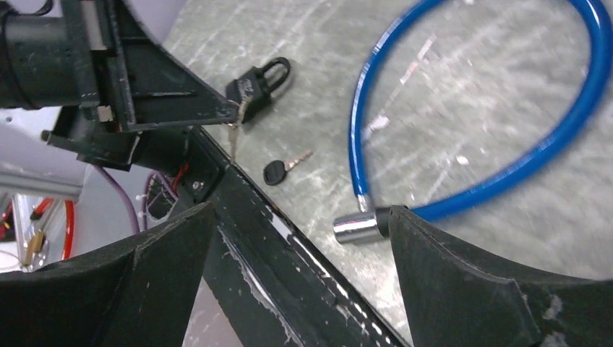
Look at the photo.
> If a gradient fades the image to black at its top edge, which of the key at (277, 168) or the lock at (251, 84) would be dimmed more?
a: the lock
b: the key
a
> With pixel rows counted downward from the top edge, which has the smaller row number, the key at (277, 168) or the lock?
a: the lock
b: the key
a
